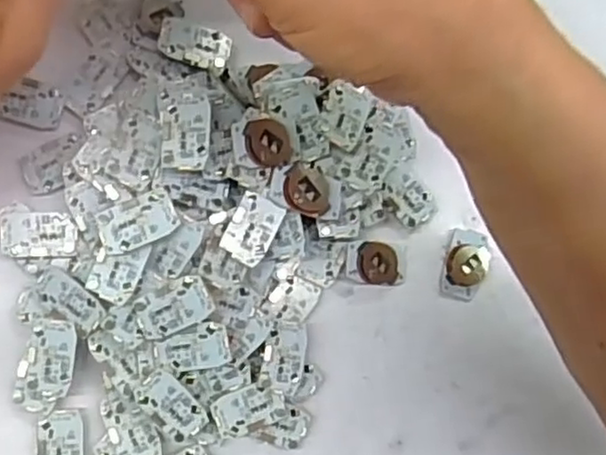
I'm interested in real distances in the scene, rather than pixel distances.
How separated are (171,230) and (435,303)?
4.94 inches

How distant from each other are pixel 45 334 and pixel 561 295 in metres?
0.183

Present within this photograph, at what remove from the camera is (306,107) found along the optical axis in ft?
0.883

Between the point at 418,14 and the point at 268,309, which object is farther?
the point at 268,309

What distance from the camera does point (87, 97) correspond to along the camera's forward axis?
26.8cm

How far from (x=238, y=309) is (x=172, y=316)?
0.027 metres

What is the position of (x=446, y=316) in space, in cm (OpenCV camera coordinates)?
(6.1, 4.0, 30.6)

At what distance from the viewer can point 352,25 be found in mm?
183

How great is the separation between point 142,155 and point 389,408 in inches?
5.92

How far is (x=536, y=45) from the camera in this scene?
18.9cm

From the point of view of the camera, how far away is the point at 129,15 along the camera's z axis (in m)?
0.277

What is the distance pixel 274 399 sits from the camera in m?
0.269

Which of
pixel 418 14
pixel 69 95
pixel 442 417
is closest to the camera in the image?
pixel 418 14

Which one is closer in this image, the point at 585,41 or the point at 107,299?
the point at 107,299

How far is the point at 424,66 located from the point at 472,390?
0.557 ft

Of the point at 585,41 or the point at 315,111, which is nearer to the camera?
the point at 315,111

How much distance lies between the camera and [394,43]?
0.604 ft

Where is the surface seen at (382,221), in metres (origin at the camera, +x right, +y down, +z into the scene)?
(0.033, -0.002, 0.301)

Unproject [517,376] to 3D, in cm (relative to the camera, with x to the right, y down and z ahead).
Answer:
(9.3, 6.7, 31.1)

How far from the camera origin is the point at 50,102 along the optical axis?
26.3 cm

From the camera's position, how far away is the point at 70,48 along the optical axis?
268mm

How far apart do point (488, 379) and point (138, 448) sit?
15.6 cm

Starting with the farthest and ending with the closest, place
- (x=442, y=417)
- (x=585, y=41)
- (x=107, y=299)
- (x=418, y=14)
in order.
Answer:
(x=585, y=41), (x=442, y=417), (x=107, y=299), (x=418, y=14)
